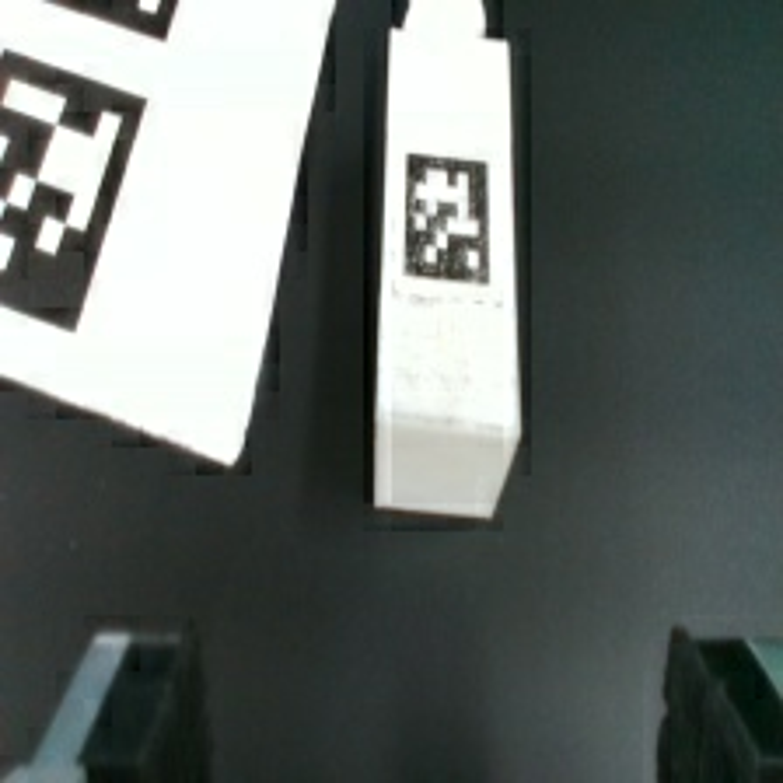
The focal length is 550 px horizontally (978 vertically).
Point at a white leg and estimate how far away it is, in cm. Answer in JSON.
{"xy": [456, 316], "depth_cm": 12.3}
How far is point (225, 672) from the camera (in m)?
0.129
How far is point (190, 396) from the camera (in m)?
0.146
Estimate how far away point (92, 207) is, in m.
0.160
